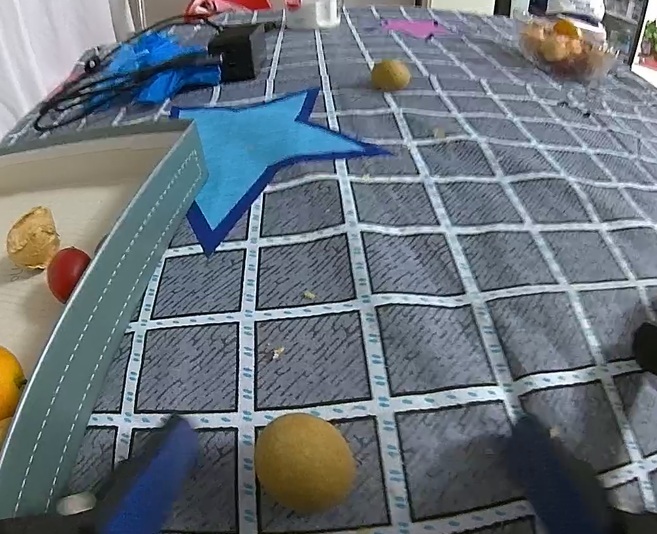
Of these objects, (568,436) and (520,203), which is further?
(520,203)

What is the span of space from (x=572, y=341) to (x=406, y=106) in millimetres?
190

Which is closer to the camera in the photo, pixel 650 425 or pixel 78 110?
pixel 650 425

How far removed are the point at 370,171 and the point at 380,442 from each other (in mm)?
136

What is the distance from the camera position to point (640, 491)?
0.09m

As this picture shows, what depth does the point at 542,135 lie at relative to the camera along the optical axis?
0.766 feet

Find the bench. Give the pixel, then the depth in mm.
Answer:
(491, 228), 170 mm

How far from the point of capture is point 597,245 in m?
0.16

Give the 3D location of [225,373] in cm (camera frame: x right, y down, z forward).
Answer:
(-3.4, 3.4, 12.7)

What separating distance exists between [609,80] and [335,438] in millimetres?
489

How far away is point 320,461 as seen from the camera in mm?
86

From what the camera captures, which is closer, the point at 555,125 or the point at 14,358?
the point at 14,358

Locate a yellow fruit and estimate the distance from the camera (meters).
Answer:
[304, 463], 0.085 meters

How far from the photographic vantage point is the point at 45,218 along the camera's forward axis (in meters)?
0.15

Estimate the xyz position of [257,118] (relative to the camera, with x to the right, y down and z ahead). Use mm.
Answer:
(-47, -97, 248)

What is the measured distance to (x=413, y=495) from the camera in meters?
0.10

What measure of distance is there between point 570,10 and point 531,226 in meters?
1.75

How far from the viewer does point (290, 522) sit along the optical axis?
0.09 m

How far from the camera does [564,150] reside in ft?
0.73
